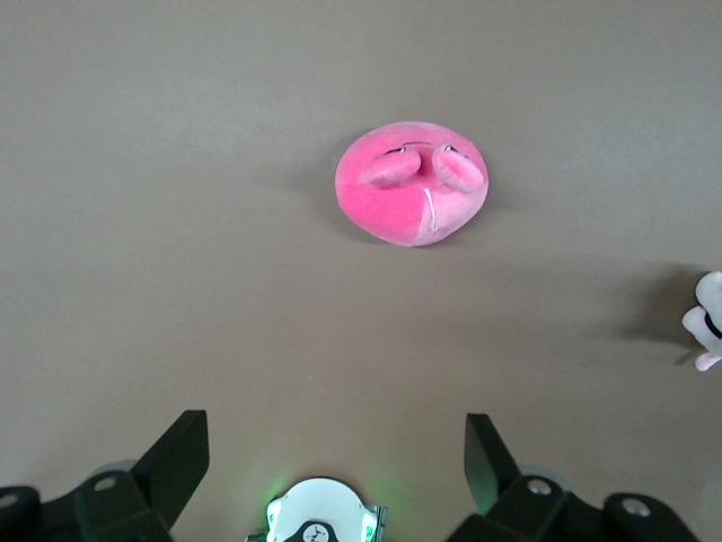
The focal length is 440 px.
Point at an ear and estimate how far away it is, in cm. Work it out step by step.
Pixel: (457, 172)
Opposite edges: (433, 154), (480, 187)
Size in the image = sqrt((480 - 433)^2 + (187 - 154)^2) = 57 px
Actual size: about 5.8 cm
Distance = focal length * actual size / size in the image = 440 * 5.8 / 57 = 44.8 cm
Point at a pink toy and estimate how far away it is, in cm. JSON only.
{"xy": [412, 181], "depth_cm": 46.7}
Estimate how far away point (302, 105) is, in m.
0.591
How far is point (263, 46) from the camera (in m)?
0.578
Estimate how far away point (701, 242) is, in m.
0.601
